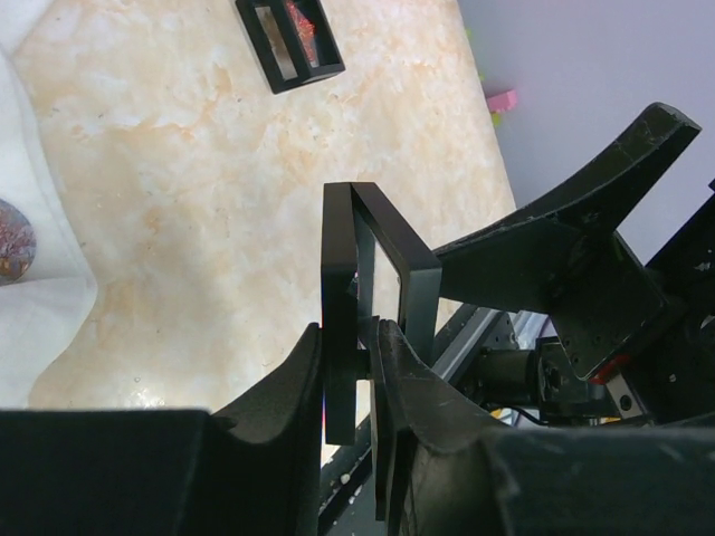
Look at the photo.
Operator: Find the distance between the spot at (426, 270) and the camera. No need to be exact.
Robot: 13 cm.
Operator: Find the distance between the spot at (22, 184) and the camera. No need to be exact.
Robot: 22 cm.
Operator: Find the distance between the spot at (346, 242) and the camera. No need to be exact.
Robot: 14 cm.
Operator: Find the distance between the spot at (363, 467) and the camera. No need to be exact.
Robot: 39 cm.
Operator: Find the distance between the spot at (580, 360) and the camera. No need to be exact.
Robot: 20 cm.
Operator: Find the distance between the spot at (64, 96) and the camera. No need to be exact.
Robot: 25 cm.
